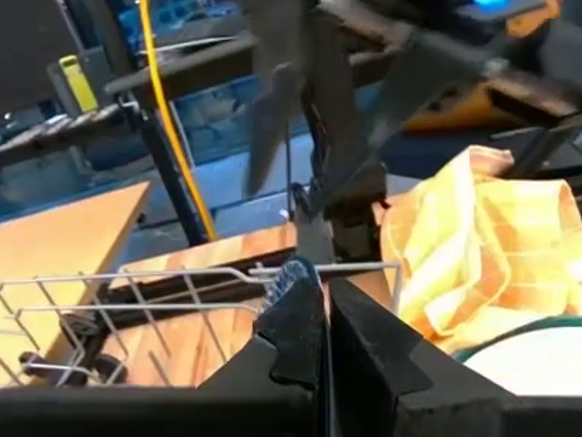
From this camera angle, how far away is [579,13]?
1.29 m

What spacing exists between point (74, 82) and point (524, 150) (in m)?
1.94

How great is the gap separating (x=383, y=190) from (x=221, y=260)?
0.991ft

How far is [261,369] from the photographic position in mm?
65

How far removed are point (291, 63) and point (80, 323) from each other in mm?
599

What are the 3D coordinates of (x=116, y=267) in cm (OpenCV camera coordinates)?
(-34.9, 9.8, 90.3)

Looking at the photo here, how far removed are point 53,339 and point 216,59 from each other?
0.54 metres

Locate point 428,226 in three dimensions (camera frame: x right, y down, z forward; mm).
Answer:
(141, 8, 484)

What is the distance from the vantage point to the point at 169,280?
69.1cm

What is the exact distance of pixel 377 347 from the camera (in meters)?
0.07

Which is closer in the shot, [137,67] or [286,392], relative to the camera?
[286,392]

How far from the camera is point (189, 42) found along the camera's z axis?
2.869 feet

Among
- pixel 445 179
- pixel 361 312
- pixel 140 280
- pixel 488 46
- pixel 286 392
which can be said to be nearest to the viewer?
pixel 286 392

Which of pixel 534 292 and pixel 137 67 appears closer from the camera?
pixel 534 292

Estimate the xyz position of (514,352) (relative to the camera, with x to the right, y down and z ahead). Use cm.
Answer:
(18.5, 11.1, 38.9)

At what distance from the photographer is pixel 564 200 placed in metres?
0.46

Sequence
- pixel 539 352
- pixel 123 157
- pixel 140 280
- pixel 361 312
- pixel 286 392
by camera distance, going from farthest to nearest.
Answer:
pixel 123 157 → pixel 140 280 → pixel 539 352 → pixel 361 312 → pixel 286 392

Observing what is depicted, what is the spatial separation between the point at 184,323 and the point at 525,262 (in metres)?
0.41

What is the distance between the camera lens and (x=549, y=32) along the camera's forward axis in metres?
0.16

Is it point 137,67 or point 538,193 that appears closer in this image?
point 538,193

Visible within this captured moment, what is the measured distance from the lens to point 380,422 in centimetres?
6.5

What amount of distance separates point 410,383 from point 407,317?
386 millimetres

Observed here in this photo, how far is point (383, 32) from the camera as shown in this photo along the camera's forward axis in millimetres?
183
